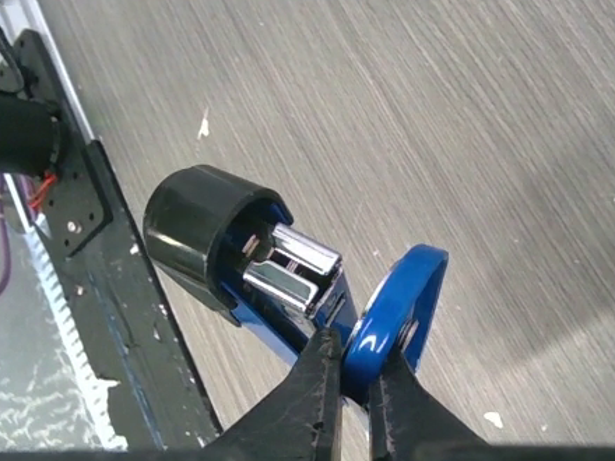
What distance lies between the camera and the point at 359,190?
36.9 centimetres

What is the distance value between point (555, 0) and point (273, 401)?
28.0cm

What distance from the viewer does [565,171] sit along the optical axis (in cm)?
29.5

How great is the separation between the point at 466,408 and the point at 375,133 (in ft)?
0.551

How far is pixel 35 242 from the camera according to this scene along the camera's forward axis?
56.7cm

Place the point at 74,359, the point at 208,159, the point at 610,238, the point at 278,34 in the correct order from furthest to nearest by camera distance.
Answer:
the point at 74,359
the point at 208,159
the point at 278,34
the point at 610,238

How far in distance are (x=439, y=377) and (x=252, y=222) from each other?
9.23 inches

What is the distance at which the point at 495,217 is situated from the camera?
31.7 centimetres

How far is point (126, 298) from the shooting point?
0.494m

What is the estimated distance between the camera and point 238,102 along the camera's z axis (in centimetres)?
42.9

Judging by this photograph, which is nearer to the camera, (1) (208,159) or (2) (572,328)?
(2) (572,328)

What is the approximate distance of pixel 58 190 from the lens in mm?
535

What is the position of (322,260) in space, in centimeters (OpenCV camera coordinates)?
(0.3, 0.7, 12.9)

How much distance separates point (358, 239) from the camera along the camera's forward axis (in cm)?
36.8

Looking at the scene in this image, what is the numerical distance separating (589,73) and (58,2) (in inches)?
17.90

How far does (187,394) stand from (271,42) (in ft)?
0.845

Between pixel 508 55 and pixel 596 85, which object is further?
pixel 508 55

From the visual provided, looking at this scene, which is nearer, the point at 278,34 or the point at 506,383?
the point at 506,383

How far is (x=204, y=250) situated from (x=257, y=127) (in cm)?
30.0

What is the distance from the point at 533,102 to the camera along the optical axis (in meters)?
0.306

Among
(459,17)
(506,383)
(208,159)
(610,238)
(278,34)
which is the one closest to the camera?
(610,238)

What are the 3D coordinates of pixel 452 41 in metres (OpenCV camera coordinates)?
(0.080, -0.104, 0.335)

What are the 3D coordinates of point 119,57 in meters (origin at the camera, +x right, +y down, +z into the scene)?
(-0.146, -0.135, 0.504)
